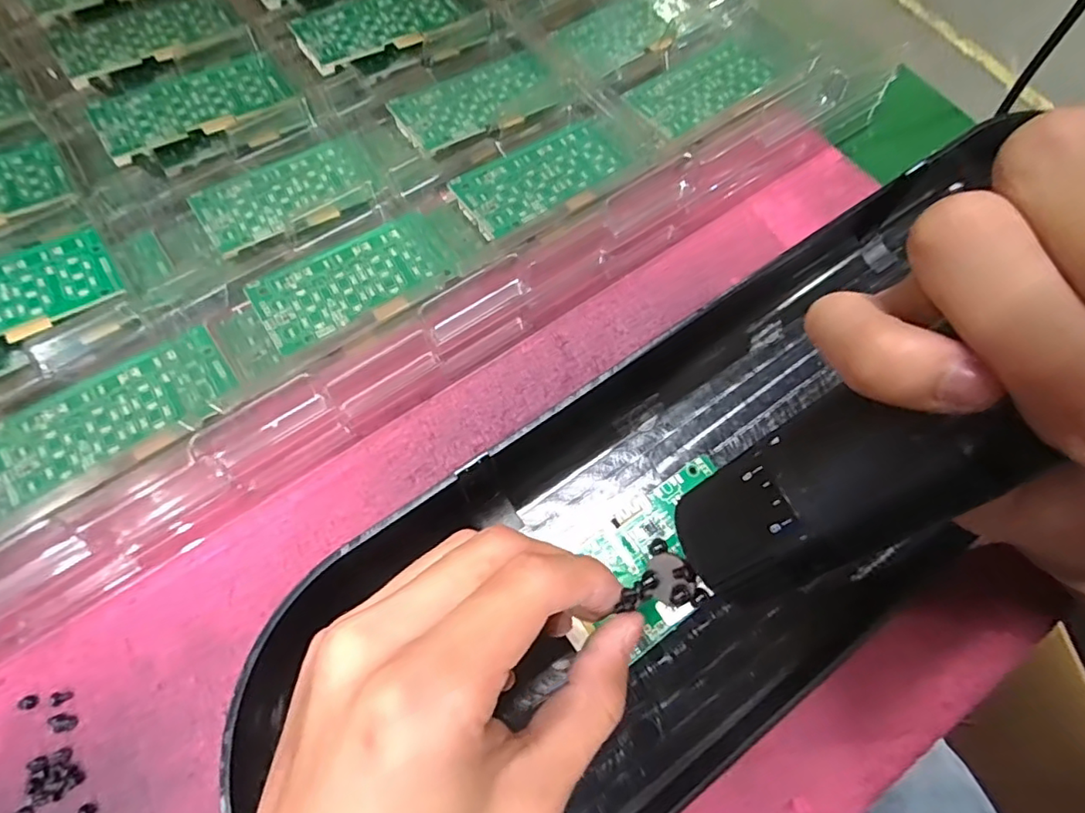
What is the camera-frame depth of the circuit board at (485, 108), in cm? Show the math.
Edges: (400, 131), (550, 73)
Actual size across the line of sight ≈ 9.1 cm
Size in the image = √((550 - 400)² + (131 - 73)²) = 161 px
Focal length ≈ 570 px
Distance = focal length × actual size / size in the image = 570 × 9.1 / 161 = 32.2 cm
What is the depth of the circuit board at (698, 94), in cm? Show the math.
Edges: (643, 117), (762, 55)
Actual size across the line of sight ≈ 7.6 cm
Size in the image = √((762 - 643)² + (117 - 55)²) = 134 px
Distance = focal length × actual size / size in the image = 570 × 7.6 / 134 = 32.3 cm
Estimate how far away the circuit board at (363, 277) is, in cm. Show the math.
Edges: (261, 323), (439, 237)
Actual size across the line of sight ≈ 9.6 cm
Size in the image = √((439 - 261)² + (323 - 237)²) = 198 px
Distance = focal length × actual size / size in the image = 570 × 9.6 / 198 = 27.6 cm
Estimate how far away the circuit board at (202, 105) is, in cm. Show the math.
Edges: (99, 134), (278, 71)
Actual size across the line of sight ≈ 10.1 cm
Size in the image = √((278 - 99)² + (134 - 71)²) = 190 px
Distance = focal length × actual size / size in the image = 570 × 10.1 / 190 = 30.3 cm
